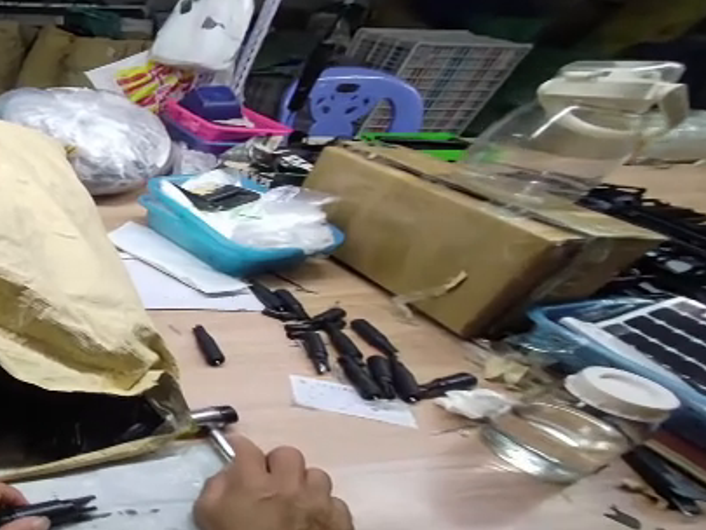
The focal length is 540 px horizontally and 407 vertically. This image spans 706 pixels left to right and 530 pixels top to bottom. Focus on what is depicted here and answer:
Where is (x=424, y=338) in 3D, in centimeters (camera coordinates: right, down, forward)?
(7.9, 11.8, 86.3)

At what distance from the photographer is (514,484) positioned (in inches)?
26.59

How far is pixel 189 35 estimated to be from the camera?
4.090 ft

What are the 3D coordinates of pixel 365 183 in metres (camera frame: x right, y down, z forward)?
(0.023, -0.156, 0.972)

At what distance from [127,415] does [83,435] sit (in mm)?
49

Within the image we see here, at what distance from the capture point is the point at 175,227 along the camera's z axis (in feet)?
2.846

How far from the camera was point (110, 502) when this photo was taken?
42.7 centimetres

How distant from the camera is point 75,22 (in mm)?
3524

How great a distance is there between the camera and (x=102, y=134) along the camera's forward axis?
906 millimetres

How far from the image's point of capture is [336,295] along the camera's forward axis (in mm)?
893

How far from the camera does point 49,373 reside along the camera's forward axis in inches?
16.01

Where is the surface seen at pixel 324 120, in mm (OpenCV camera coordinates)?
(-52, -593, 2024)

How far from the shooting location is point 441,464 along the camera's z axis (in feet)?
2.157

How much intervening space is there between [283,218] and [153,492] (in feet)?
1.767
